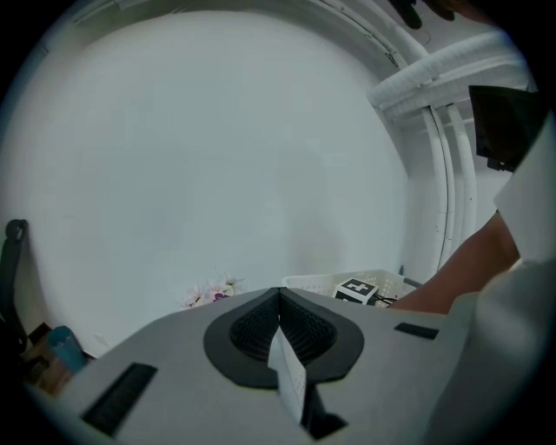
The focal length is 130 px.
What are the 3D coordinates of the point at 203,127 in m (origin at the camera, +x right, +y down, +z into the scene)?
(-0.224, -0.290, 0.311)

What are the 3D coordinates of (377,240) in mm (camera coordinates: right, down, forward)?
(549, 93, 624)

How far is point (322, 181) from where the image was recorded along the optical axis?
1.515 ft

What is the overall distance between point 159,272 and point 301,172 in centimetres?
55.0

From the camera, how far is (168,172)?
29.4 cm

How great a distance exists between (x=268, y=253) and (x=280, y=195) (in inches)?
7.38

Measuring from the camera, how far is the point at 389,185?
0.644 m

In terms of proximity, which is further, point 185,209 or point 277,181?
point 277,181

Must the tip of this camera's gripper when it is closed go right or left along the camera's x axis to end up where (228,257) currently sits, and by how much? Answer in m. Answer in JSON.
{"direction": "left", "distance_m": 0.155}

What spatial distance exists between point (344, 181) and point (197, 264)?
24.07 inches

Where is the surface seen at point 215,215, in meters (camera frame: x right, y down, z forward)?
(-0.175, -0.024, 0.347)

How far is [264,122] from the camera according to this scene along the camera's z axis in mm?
372

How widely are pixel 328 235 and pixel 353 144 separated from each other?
1.470ft

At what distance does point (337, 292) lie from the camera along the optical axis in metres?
0.222

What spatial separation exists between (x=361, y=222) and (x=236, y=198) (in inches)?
21.81

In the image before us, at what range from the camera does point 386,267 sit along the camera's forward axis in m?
0.699

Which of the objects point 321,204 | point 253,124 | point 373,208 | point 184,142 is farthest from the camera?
point 373,208

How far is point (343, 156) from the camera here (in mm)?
494

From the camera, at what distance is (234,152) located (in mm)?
350

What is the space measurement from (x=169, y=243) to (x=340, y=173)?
0.650 metres

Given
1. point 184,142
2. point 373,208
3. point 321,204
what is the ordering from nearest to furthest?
1. point 184,142
2. point 321,204
3. point 373,208

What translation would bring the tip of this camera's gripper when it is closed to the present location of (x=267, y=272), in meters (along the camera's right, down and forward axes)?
(-0.044, 0.104, 0.296)

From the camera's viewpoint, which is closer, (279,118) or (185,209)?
(185,209)

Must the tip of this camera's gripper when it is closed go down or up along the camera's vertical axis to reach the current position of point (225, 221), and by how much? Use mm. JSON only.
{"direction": "up", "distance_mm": 60}

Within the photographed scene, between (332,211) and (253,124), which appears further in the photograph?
(332,211)

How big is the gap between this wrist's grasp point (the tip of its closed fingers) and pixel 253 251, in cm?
29.3

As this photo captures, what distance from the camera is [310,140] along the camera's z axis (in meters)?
0.434
